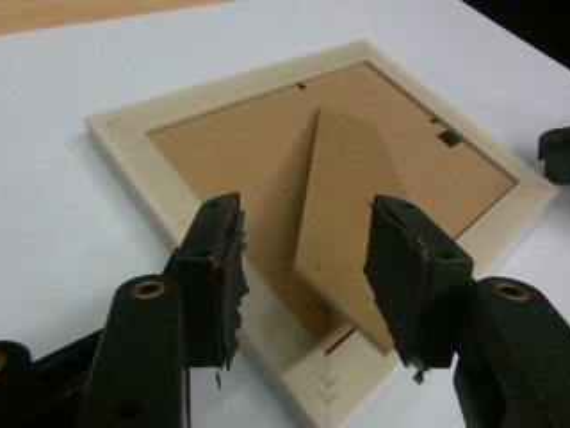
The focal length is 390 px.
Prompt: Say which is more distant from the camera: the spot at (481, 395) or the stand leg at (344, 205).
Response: the stand leg at (344, 205)

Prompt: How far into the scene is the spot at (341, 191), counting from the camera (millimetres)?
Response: 186 millimetres

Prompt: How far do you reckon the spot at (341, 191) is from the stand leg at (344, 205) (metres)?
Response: 0.011 metres

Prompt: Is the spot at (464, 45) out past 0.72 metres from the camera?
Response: no

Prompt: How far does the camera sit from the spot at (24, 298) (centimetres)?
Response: 16.9 centimetres

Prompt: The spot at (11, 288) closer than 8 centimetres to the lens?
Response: no

